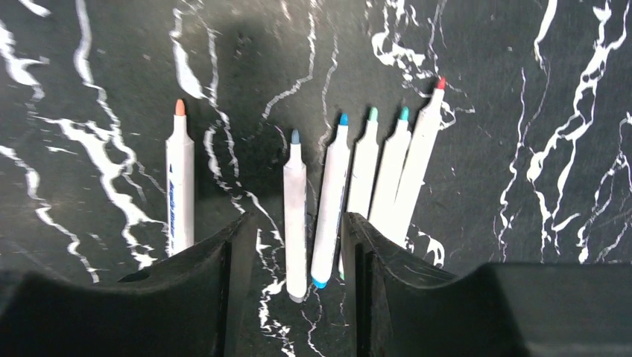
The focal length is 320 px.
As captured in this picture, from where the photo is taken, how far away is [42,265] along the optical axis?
17.5 centimetres

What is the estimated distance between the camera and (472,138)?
0.655 feet

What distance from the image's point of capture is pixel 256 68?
159mm

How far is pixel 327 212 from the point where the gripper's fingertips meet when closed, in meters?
0.05

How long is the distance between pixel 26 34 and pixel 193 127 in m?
0.07

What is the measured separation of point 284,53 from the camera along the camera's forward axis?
0.16 meters

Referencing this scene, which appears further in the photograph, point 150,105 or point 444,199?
point 444,199

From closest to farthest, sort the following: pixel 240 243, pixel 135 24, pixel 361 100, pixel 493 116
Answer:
pixel 240 243
pixel 135 24
pixel 361 100
pixel 493 116

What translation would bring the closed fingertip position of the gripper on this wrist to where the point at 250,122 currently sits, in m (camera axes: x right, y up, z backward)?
(-0.026, 0.048, -0.019)

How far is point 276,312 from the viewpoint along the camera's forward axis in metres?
0.22

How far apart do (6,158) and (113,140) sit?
48 millimetres

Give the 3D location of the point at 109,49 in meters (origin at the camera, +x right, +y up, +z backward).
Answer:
(-0.093, 0.060, -0.144)

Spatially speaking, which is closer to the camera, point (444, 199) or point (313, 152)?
point (313, 152)

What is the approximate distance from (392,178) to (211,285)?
13.3 centimetres

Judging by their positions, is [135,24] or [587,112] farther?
[587,112]

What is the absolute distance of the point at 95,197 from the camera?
16.7 cm

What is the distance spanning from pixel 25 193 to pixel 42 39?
0.08 meters

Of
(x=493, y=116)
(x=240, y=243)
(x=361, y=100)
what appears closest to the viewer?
(x=240, y=243)

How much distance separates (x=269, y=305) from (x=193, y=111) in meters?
0.14

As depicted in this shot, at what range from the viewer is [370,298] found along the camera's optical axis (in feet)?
0.29

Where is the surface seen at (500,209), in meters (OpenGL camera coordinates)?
(0.130, -0.019, -0.227)

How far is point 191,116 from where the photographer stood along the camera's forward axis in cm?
16.2

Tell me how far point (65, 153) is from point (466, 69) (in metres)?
0.21

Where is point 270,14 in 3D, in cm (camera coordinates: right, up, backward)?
(-2.2, 7.9, -15.1)

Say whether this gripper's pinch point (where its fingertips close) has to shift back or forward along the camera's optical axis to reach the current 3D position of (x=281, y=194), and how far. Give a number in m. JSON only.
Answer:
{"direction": "forward", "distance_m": 0.039}

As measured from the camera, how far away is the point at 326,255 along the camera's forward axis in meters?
0.20

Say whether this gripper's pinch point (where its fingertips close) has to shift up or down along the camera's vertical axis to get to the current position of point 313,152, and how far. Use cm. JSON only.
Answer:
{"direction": "up", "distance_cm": 3.4}
